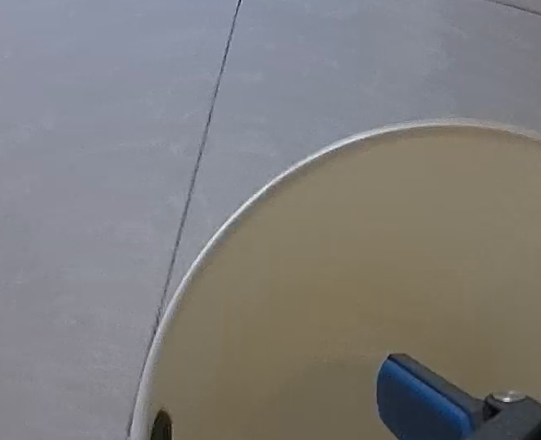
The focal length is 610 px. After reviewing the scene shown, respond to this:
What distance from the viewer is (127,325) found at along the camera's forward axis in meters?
0.451

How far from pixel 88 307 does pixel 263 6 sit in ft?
1.094

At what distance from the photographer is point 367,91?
21.52 inches

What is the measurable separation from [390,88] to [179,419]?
1.380 feet

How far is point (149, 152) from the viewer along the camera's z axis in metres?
0.506

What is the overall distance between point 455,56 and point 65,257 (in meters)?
0.412

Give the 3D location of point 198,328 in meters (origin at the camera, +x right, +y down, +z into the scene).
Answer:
(-0.024, 0.037, 0.206)

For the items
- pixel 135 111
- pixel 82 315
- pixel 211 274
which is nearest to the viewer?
pixel 211 274

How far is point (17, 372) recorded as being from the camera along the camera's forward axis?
429 millimetres

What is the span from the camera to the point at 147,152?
0.506 metres

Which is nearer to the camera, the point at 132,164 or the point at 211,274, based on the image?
the point at 211,274

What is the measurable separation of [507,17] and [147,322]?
0.484 m

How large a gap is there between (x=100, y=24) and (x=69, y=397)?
35.1 centimetres

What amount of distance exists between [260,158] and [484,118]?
0.221m

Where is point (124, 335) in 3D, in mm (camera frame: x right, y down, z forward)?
(-110, 88, 447)

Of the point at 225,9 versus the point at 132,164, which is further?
the point at 225,9

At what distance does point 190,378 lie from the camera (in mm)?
207

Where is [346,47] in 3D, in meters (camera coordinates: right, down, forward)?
(0.075, -0.164, 0.564)

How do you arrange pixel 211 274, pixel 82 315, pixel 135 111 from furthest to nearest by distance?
pixel 135 111
pixel 82 315
pixel 211 274

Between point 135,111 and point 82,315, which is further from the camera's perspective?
point 135,111

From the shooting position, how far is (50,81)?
52.6 cm

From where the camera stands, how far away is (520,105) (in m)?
0.558

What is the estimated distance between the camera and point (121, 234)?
47.8 cm
